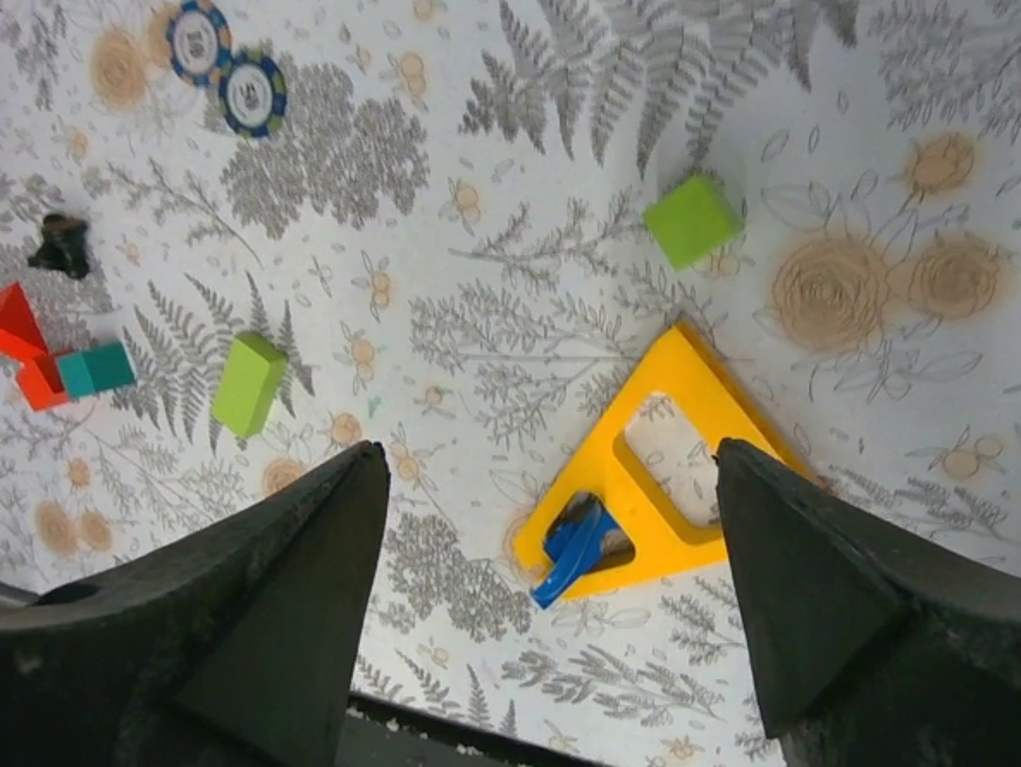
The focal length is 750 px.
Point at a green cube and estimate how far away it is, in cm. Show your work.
Location: (691, 219)
Endpoints: (659, 244), (724, 198)
Apparent size = √((724 - 659)² + (244 - 198)²) = 80 px
Actual size ≈ 2.7 cm
Depth = focal length · actual size / apparent size = 750 · 2.7 / 80 = 25.3 cm
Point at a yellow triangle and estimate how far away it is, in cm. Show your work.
Location: (677, 547)
Endpoints: (592, 431), (716, 563)
Apparent size = √((716 - 592)² + (563 - 431)²) = 181 px
Actual size ≈ 7.2 cm
Depth = focal length · actual size / apparent size = 750 · 7.2 / 181 = 29.8 cm
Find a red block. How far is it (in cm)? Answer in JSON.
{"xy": [7, 328], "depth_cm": 43.7}
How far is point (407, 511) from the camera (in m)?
0.372
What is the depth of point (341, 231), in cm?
35.1
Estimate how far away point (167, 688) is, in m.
0.067
